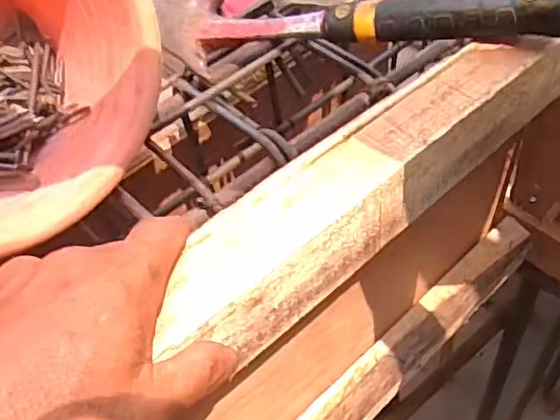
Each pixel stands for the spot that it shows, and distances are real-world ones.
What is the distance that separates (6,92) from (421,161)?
302mm

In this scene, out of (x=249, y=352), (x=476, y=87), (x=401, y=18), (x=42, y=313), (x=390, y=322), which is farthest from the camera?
(x=390, y=322)

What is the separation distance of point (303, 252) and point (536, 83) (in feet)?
0.669

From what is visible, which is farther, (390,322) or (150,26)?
(390,322)

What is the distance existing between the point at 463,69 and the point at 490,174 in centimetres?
19.8

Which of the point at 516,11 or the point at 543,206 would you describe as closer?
the point at 516,11

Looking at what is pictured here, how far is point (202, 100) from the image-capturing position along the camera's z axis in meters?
0.423

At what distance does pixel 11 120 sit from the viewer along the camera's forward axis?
1.387ft

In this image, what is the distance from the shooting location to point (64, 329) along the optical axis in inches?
8.45

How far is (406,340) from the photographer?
1.726 ft

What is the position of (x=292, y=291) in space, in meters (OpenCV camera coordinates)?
(0.008, 0.042, 0.293)

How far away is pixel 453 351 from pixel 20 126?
70.88 inches

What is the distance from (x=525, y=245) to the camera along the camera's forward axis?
566 mm

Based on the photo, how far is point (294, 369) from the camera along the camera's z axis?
0.451 metres

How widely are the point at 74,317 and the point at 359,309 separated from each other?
286 millimetres

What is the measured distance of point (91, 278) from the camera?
231mm

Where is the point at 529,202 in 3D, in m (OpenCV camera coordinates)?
(0.262, -0.008, 0.570)

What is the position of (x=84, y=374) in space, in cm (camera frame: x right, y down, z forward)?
(-6.7, 5.8, 21.0)

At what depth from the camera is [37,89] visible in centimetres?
44.4

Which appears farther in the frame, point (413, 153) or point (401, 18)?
point (401, 18)

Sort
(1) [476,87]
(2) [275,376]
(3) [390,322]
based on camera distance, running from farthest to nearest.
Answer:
1. (3) [390,322]
2. (2) [275,376]
3. (1) [476,87]

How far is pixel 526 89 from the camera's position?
1.175ft

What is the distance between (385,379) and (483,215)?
0.192 metres
